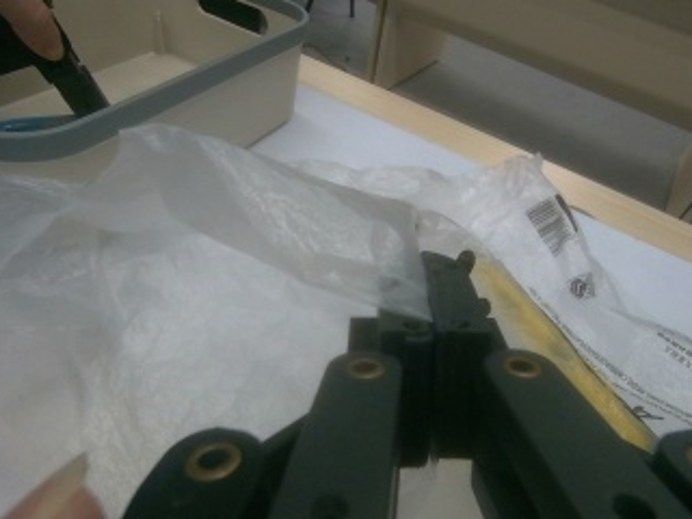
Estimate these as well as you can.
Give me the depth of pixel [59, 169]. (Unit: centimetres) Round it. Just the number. 26
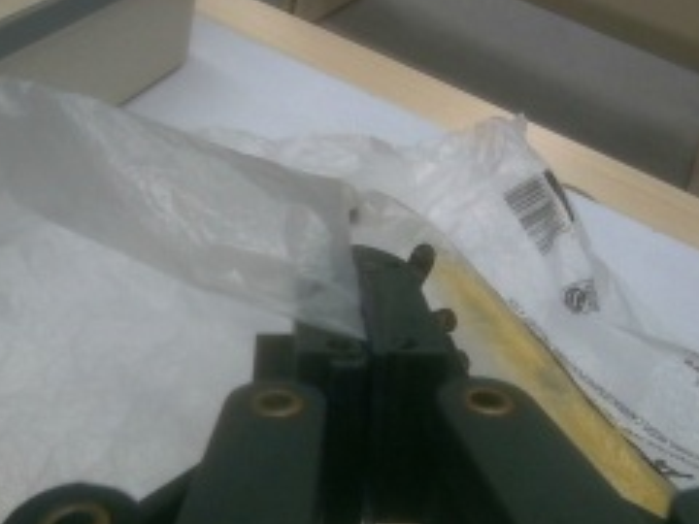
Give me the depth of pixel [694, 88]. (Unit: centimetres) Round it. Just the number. 225
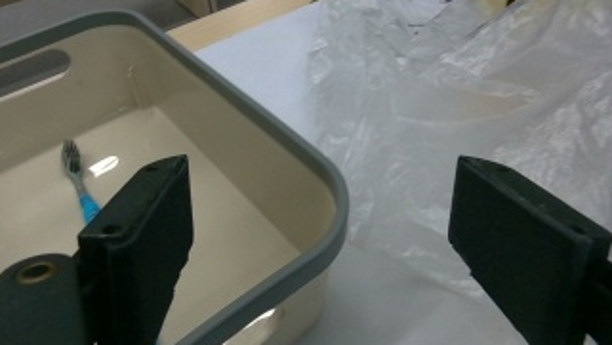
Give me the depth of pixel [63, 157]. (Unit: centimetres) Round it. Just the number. 30
